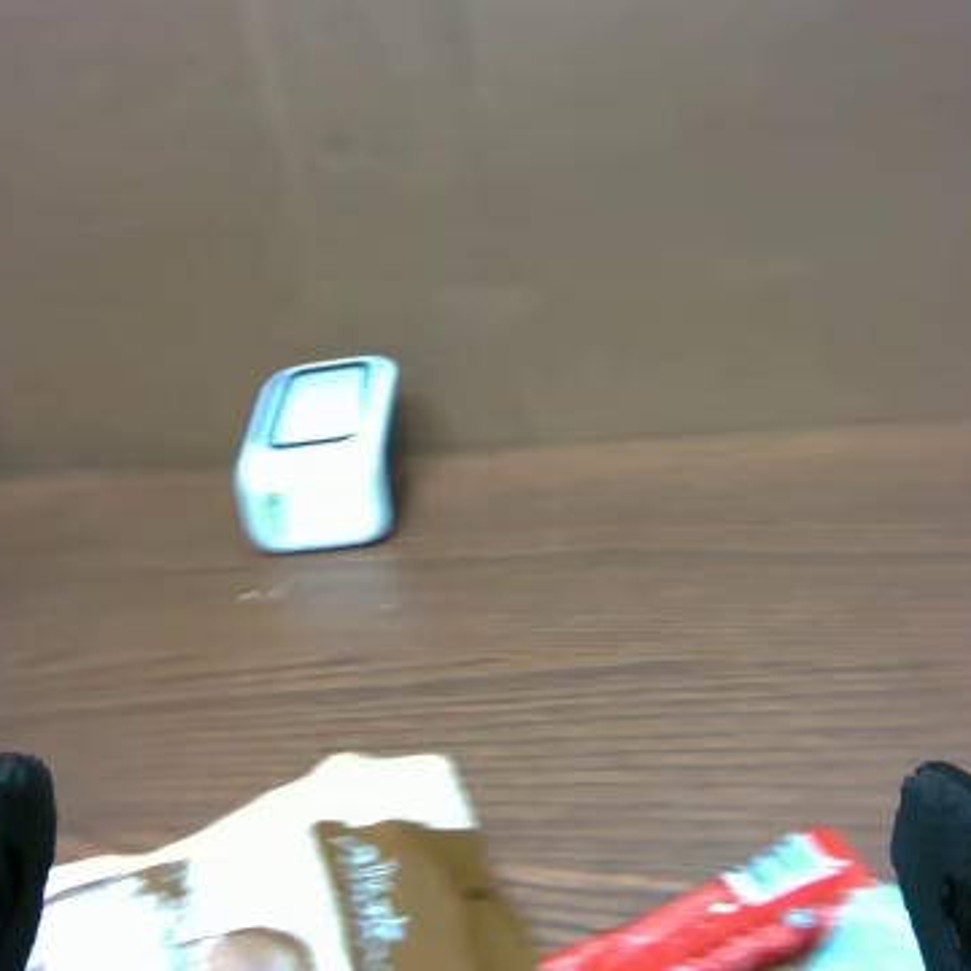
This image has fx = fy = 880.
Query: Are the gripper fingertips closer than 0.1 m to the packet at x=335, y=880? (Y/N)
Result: N
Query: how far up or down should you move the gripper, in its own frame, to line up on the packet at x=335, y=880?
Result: down: 0.162 m
